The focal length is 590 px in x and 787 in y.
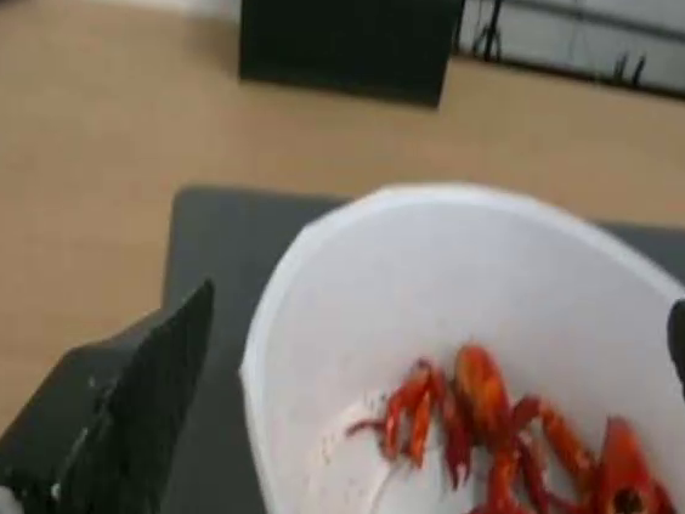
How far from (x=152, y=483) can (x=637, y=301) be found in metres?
0.278

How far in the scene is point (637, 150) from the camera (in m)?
0.642

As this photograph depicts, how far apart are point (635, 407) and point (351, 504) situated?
153 mm

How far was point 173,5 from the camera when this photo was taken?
67.4 centimetres

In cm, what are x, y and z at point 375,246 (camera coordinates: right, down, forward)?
(1.8, -0.4, 30.8)

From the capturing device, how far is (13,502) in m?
0.078

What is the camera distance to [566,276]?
1.065ft

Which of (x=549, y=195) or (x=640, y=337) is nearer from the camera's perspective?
(x=640, y=337)

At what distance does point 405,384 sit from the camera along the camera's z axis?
1.045 feet

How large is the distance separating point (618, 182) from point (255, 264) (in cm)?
38.8

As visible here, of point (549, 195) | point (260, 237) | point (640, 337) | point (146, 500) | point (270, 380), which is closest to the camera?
point (146, 500)

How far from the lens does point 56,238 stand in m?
0.401

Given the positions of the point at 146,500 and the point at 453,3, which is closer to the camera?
the point at 146,500

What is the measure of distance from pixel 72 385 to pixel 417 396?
23.5cm

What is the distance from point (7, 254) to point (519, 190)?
1.324ft

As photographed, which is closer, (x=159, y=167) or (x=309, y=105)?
(x=159, y=167)

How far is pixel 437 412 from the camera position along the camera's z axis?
0.314 meters

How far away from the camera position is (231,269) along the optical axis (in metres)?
0.401

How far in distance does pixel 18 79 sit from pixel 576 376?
47.7 cm

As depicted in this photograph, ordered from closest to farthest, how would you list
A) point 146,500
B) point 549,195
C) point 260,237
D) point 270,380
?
point 146,500
point 270,380
point 260,237
point 549,195

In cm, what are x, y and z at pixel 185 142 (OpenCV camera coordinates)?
(-12.7, -6.9, 50.1)

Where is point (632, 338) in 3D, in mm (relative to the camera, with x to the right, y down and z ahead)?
(156, 33, 304)

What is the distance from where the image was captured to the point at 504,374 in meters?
0.335
